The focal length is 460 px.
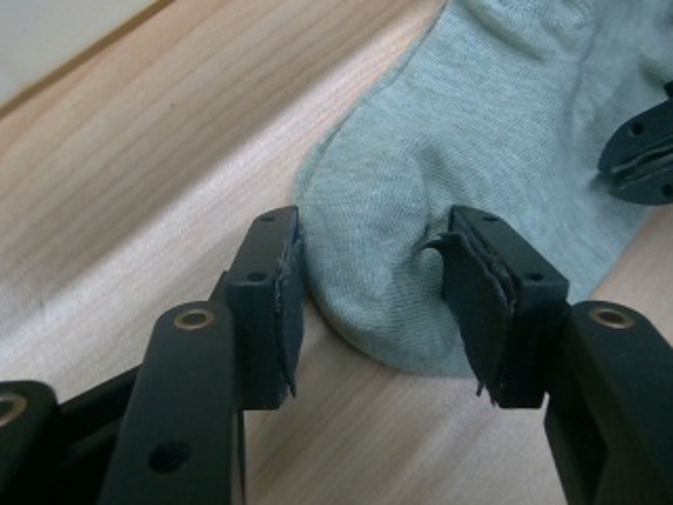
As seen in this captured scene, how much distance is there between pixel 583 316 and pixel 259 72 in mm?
97

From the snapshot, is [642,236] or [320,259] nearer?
[320,259]

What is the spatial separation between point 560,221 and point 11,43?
12.2 centimetres

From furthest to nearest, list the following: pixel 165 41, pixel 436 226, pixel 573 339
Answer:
pixel 165 41
pixel 436 226
pixel 573 339

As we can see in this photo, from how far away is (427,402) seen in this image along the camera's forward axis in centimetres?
10.8

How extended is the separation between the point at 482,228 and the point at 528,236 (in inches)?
0.67

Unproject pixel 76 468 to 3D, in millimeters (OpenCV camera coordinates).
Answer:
(-36, 30, 62)

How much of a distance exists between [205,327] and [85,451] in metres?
0.02

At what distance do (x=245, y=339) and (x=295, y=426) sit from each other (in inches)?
1.51

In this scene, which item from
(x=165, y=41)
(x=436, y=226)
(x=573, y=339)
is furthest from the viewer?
(x=165, y=41)

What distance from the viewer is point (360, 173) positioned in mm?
92

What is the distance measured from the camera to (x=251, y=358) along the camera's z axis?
0.248ft

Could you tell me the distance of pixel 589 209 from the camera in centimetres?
11.4

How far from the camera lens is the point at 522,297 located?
6.9cm

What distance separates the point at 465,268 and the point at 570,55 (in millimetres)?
76

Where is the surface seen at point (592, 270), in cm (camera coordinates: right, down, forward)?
(5.7, 0.4, 10.1)

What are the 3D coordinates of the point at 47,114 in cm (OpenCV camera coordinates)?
(-7.0, -3.3, 11.0)

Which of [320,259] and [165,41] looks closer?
[320,259]

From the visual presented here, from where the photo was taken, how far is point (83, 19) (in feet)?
0.34

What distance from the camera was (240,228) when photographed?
0.364ft

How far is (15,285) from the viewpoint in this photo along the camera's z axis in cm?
10.2

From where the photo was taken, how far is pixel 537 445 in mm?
110

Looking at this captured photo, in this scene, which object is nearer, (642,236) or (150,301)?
(150,301)
